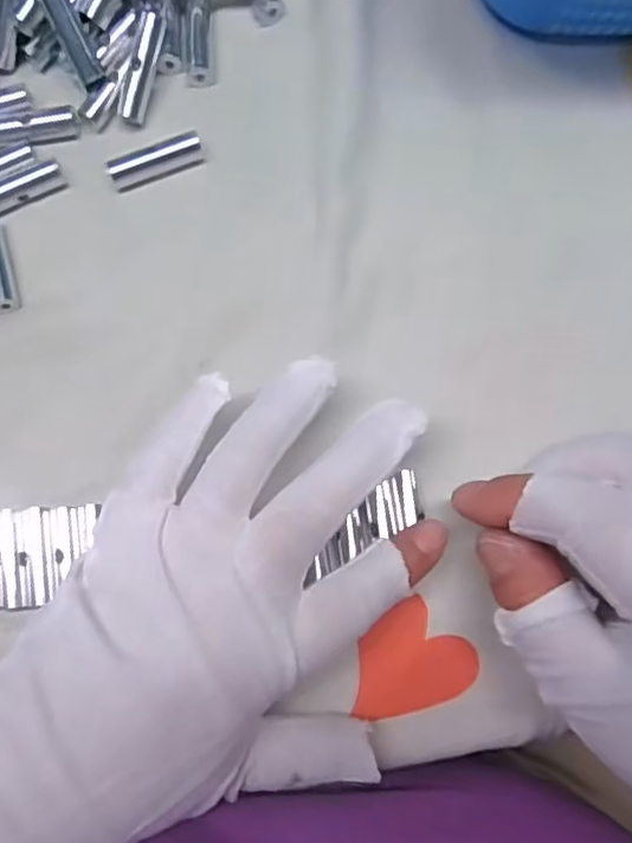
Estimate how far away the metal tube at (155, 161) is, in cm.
25.3
